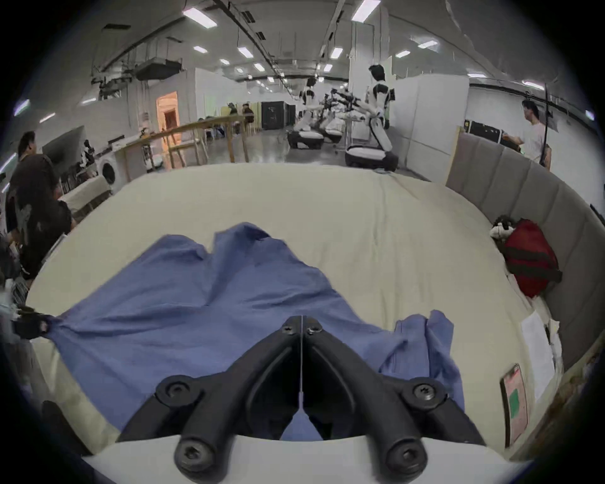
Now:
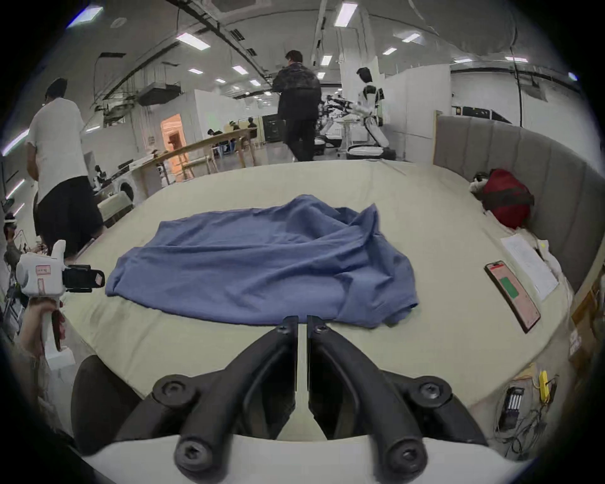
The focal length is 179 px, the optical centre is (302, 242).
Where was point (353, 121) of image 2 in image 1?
[356, 119]
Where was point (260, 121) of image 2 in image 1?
[259, 106]
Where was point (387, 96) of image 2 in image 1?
[397, 98]
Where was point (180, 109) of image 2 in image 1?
[178, 87]
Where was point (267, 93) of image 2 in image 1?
[270, 79]
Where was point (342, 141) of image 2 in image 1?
[342, 137]
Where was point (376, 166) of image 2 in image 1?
[386, 184]
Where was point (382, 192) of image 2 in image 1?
[399, 237]
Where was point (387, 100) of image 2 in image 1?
[396, 102]
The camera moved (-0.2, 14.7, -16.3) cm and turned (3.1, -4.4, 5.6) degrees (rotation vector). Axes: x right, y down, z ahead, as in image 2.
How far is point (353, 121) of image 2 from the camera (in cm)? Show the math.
Match in image 1: (356, 119)
Lens distortion: too large to triangulate
Depth ≈ 308.2 cm
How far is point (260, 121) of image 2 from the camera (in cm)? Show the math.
Match in image 1: (259, 106)
Lens distortion: too large to triangulate
Depth ≈ 621.8 cm
